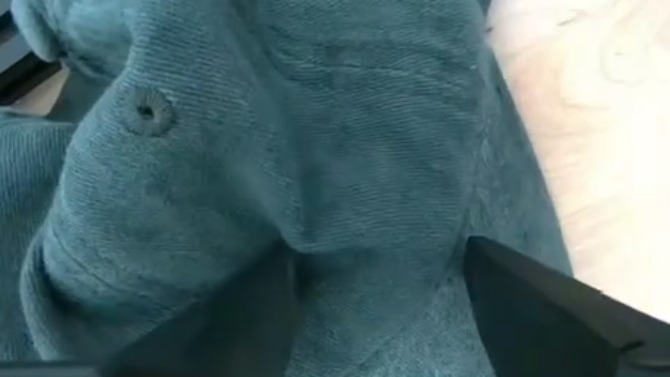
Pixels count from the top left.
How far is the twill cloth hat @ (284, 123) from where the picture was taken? ~92mm
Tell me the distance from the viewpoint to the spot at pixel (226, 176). ~85mm
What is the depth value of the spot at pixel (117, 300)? ~88mm
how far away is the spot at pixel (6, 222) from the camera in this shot ~98mm
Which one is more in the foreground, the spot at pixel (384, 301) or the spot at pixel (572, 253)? The spot at pixel (384, 301)
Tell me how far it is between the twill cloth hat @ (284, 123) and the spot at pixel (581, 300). ~59mm
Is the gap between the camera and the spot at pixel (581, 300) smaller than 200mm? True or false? True
